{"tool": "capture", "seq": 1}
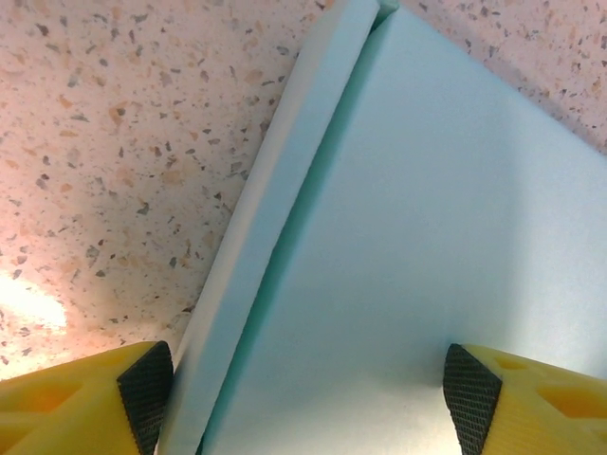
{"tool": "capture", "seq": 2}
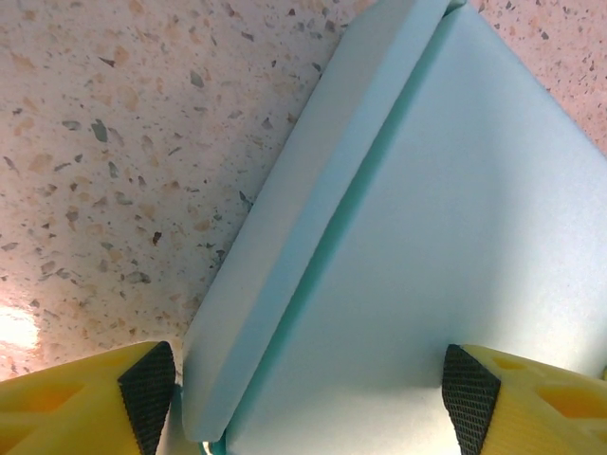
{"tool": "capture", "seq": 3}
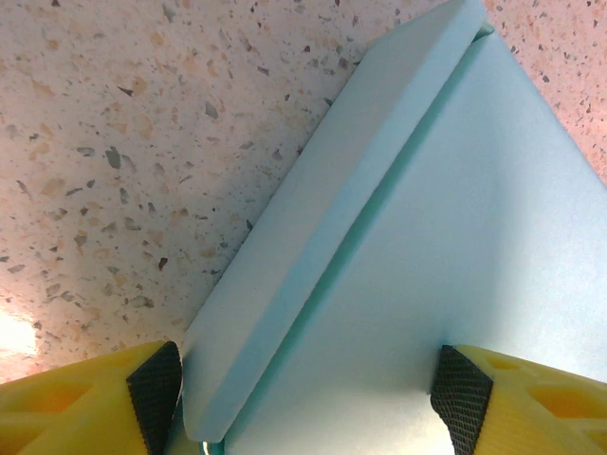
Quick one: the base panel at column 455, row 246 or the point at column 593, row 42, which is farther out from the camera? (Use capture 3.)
the point at column 593, row 42
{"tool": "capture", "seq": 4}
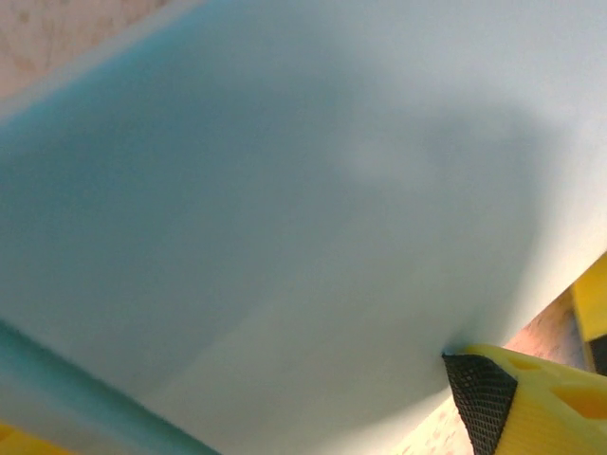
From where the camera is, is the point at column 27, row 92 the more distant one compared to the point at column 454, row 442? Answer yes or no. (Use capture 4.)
no
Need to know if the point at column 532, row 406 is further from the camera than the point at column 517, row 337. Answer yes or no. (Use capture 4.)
no
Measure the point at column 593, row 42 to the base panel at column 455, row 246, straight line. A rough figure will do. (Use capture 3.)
12 cm
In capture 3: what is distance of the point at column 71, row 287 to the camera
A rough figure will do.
9 cm
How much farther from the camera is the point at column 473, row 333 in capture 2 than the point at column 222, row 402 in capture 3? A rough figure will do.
3 cm
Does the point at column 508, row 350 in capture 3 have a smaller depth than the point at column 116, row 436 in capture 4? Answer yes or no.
no
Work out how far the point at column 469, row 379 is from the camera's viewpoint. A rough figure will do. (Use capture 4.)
9 cm
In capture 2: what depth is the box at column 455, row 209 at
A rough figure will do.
9 cm
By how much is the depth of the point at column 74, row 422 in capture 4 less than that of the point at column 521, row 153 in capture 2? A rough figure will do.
3 cm
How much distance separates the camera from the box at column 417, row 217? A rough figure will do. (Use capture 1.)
9 cm
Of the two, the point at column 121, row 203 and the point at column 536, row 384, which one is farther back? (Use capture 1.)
the point at column 121, row 203
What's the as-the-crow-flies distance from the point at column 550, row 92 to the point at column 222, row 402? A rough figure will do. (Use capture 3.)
16 cm
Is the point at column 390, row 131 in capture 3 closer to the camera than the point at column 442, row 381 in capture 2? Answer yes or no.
yes
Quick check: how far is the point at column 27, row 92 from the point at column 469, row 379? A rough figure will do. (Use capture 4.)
12 cm
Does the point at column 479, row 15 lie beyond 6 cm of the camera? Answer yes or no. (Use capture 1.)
yes
